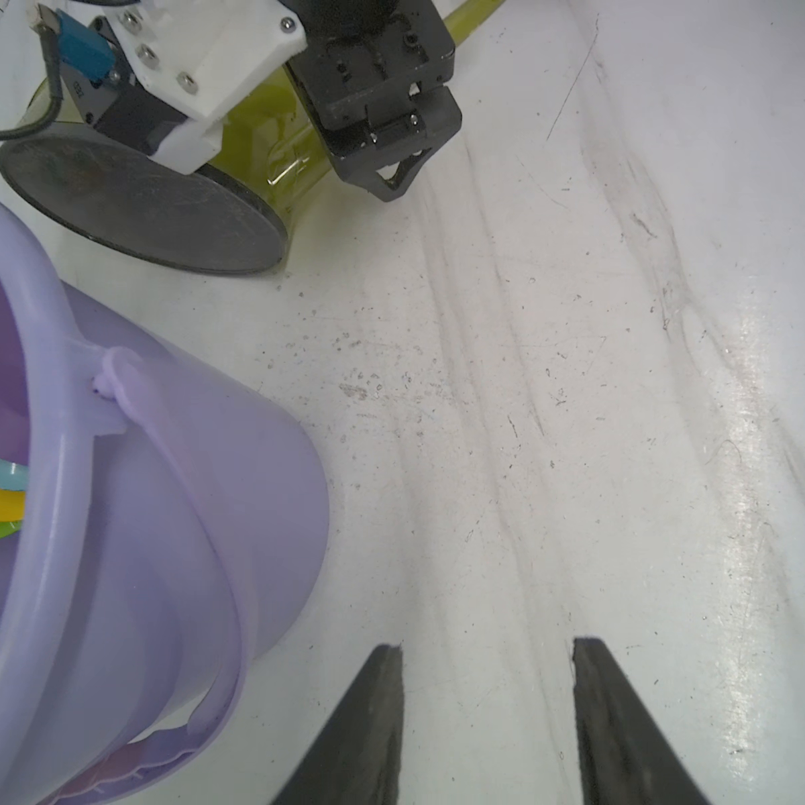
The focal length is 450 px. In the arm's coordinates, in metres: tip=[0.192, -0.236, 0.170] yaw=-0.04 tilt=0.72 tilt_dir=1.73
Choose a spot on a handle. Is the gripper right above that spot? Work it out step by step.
Handle: at (160, 753)
Where the gripper would land: (520, 575)
Gap right in the picture ≈ -0.136 m
Gap up in the picture ≈ -0.055 m
Picture right, in the arm's axes = (cos(yaw), sin(yaw)) = (cos(-0.04), sin(-0.04)) = (0.999, -0.040)
Picture up, in the arm's axes = (-sin(yaw), cos(yaw)) = (0.040, 0.999)
Move = gap right · picture right + gap up · picture up = -0.136 · (0.999, -0.040) + (-0.055) · (0.040, 0.999) = (-0.138, -0.050) m
Target = tip + move = (0.192, -0.236) + (-0.138, -0.050) = (0.054, -0.286) m
Distance to move = √((-0.138)² + (-0.050)²) = 0.147 m
Lined up (within 0.02 m)? 0.147 ≥ 0.02, so no
